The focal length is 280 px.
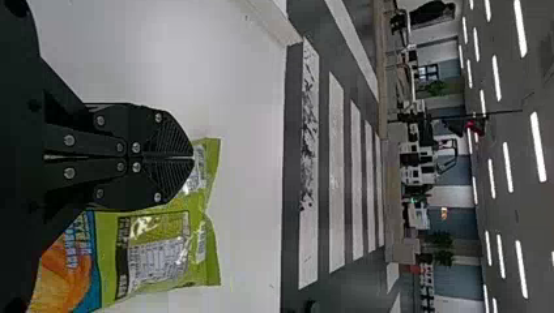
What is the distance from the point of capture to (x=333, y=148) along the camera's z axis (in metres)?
3.272

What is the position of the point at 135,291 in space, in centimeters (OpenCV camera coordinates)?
(-14.0, 13.1, 27.1)

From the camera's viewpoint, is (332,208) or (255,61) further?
(332,208)

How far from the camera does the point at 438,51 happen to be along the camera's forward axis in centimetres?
1325.0

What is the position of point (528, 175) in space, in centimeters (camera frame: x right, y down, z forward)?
(489.2, 40.0, 557.2)

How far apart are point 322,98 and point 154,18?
9.283ft

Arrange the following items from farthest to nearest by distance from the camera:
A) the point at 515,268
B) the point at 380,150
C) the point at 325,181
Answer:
the point at 515,268, the point at 380,150, the point at 325,181

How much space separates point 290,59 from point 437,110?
1326.8 centimetres

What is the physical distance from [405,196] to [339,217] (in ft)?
20.931

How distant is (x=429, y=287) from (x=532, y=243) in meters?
7.869

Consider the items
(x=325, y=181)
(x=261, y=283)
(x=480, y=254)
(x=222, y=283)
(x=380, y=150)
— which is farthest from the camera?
(x=480, y=254)

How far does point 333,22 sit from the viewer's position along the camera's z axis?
365.2 centimetres

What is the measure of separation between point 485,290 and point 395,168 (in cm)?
862.1

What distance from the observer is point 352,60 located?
14.415 feet

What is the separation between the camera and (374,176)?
5.349 meters

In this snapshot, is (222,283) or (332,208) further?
(332,208)

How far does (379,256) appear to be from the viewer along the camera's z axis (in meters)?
5.272

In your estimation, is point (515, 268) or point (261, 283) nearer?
point (261, 283)

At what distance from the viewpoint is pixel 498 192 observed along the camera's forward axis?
26.620 feet

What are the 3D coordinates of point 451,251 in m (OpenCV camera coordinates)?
(7.377, 4.171, 12.225)

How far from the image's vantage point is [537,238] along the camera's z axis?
17.630 ft

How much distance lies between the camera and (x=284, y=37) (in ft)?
1.854

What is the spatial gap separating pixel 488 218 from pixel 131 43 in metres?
12.390
